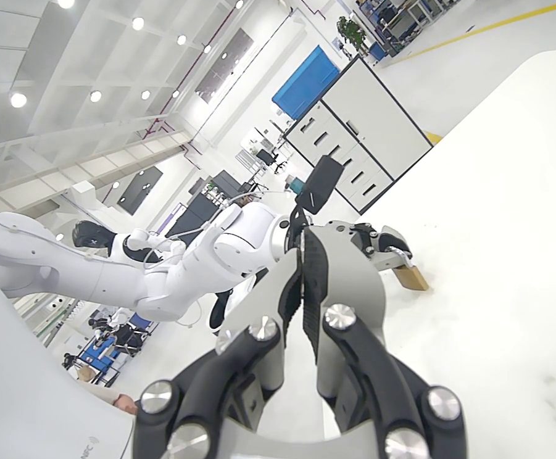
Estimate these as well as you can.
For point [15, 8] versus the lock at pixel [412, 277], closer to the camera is the lock at pixel [412, 277].
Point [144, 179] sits 560.0 cm from the camera.
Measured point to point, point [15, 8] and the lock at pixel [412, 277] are 423.0 cm apart.
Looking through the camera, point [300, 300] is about 11.6 cm away.
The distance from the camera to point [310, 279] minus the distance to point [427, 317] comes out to -20.8 cm.
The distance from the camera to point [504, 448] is 18.3 cm.
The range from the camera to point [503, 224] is 31.7 cm.
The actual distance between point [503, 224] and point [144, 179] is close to 598.4 cm.
